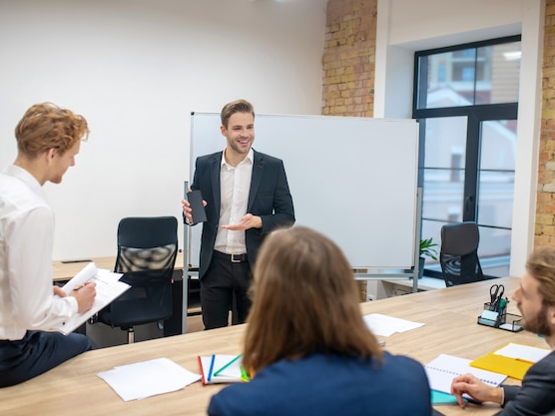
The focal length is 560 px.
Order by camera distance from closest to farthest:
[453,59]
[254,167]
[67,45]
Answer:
[254,167]
[67,45]
[453,59]

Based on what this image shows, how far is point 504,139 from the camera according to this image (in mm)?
4796

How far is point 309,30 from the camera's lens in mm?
5766

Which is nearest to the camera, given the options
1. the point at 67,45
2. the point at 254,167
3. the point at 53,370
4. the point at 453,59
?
the point at 53,370

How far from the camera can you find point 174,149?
4.87m

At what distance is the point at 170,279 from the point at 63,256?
113 centimetres

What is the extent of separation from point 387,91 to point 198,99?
175 cm

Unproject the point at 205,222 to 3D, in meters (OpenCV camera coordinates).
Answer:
(-0.41, 0.09, 3.21)

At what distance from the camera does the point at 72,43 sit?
434 cm

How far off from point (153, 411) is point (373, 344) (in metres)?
0.88

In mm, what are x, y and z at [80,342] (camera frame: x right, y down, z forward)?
(-735, 503, 2103)

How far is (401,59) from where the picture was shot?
17.4 ft

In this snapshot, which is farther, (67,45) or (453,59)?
(453,59)

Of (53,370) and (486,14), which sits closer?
(53,370)

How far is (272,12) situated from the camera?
5462mm

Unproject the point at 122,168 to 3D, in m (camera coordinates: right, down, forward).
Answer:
(-1.27, -0.33, 4.61)

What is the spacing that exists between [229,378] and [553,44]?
11.6 feet

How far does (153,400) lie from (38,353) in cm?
46

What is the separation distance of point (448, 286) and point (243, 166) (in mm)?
1710

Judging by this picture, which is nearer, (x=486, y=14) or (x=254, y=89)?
(x=486, y=14)

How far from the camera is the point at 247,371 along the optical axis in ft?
3.71

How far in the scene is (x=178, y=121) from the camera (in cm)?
489

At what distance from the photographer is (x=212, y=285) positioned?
310 cm
